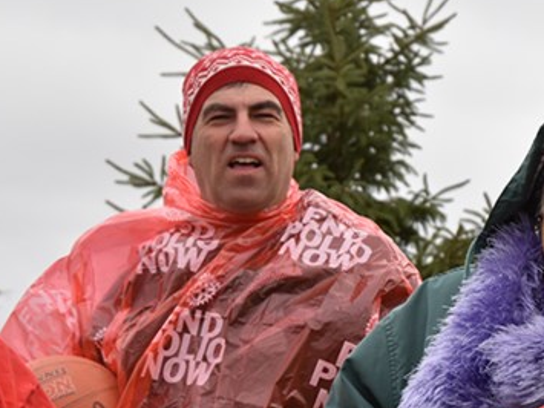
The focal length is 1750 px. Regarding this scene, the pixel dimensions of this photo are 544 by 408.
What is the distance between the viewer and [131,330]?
14.2 feet

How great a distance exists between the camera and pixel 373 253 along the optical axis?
424cm

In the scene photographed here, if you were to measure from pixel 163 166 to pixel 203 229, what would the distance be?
2.28 m

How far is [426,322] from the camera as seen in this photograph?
9.83 ft

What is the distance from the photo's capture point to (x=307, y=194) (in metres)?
4.42

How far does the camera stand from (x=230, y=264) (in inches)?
168

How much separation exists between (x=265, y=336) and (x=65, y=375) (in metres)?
0.50

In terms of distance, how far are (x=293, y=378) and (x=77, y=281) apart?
2.42 feet

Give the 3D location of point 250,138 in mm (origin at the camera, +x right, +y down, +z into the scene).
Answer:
(-52, -159, 4275)

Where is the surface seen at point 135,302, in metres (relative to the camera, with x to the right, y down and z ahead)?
(-0.34, 0.25, 4.40)

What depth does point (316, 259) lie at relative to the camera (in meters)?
4.24

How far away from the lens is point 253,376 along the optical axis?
4.11m

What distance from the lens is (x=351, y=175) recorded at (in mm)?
6567

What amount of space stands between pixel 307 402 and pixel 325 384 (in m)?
0.06

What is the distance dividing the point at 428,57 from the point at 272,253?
8.36ft

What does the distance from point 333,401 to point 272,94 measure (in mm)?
1491

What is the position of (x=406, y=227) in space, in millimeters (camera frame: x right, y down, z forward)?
(513, 90, 6635)

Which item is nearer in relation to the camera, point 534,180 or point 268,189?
point 534,180

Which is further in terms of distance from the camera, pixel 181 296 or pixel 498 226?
pixel 181 296

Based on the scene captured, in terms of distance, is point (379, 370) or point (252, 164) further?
point (252, 164)

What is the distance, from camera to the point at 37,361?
4.32 m
